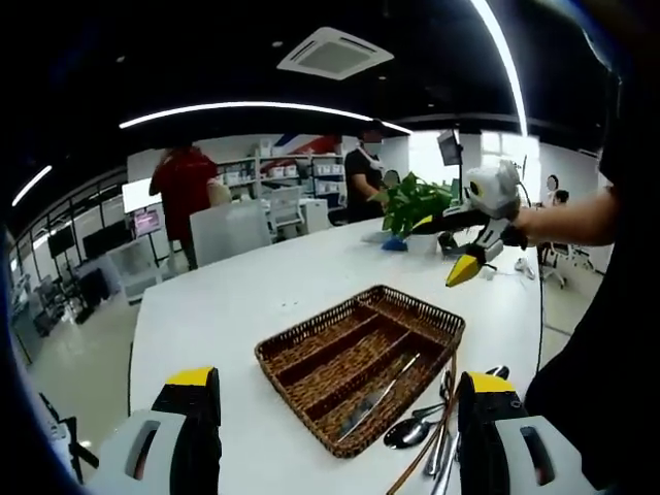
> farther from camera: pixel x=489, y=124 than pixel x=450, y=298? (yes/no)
Yes.
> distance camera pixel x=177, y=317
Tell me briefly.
Depth: 0.510 metres.
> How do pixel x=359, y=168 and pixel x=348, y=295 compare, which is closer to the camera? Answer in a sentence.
It's pixel x=348, y=295.
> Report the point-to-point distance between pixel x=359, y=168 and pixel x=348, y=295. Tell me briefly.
Just about 1.154 metres.
